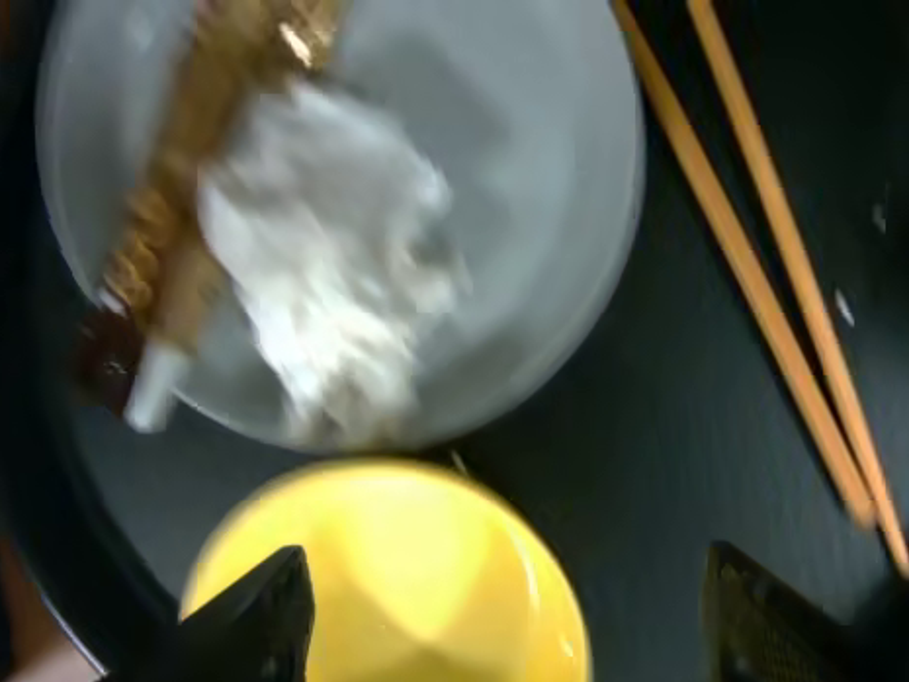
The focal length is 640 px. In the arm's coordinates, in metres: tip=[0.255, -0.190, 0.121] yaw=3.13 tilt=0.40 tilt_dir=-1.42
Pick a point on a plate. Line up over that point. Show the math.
Plate: pixel (503, 81)
Where the gripper would land: (532, 427)
Error right in the picture ≈ -0.011 m
Error up in the picture ≈ 0.116 m
Picture right, in the arm's axes = (cos(yaw), sin(yaw)) = (cos(3.13), sin(3.13)) = (-1.000, 0.012)
Picture up, in the arm's axes = (-sin(yaw), cos(yaw)) = (-0.012, -1.000)
Move = error right × picture right + error up × picture up = -0.011 × (-1.000, 0.012) + 0.116 × (-0.012, -1.000) = (0.010, -0.116) m
Target = tip + move = (0.255, -0.190) + (0.010, -0.116) = (0.265, -0.306) m
Distance to move = √(0.010² + (-0.116)²) = 0.116 m
Already lined up (within 0.02 m)? 0.116 ≥ 0.02, so no
